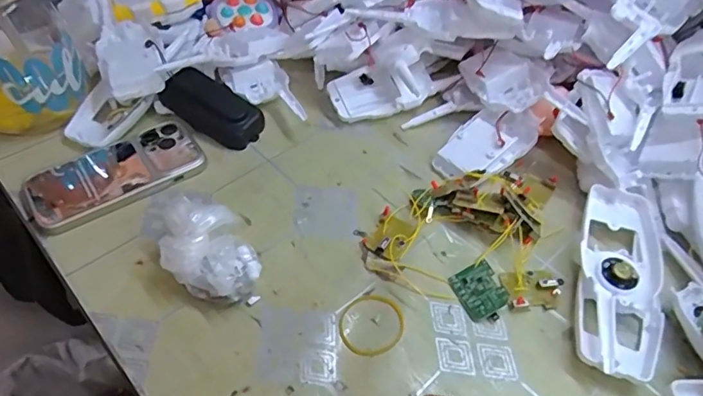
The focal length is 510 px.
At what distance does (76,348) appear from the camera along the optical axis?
0.747m

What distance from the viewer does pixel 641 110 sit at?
454 millimetres

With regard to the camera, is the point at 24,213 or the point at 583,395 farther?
the point at 24,213

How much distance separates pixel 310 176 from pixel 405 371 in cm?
20.5

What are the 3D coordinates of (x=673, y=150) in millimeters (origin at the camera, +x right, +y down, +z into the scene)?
(272, -40, 431)

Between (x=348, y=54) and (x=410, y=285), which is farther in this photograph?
(x=348, y=54)

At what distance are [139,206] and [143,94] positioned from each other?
0.396ft

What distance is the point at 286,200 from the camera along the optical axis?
46.3cm

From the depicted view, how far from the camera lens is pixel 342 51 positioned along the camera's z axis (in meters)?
0.500

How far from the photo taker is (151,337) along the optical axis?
37.3 cm

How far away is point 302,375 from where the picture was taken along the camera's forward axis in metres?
0.356

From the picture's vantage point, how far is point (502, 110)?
0.501m

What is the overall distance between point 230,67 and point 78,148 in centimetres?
17.0

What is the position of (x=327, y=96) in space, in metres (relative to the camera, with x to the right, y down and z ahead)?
(-0.026, -0.108, 0.545)

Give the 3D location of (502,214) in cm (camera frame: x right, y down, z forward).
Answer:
(12.6, 1.4, 42.6)

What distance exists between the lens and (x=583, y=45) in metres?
0.495

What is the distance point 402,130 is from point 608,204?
0.671ft

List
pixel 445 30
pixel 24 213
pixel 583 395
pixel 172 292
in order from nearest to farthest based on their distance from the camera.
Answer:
1. pixel 583 395
2. pixel 172 292
3. pixel 24 213
4. pixel 445 30

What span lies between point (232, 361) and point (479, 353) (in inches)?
7.00

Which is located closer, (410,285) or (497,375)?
(497,375)

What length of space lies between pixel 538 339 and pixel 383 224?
15.3cm

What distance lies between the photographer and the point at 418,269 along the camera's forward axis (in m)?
0.416

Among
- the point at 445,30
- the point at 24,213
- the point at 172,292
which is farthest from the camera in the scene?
the point at 445,30
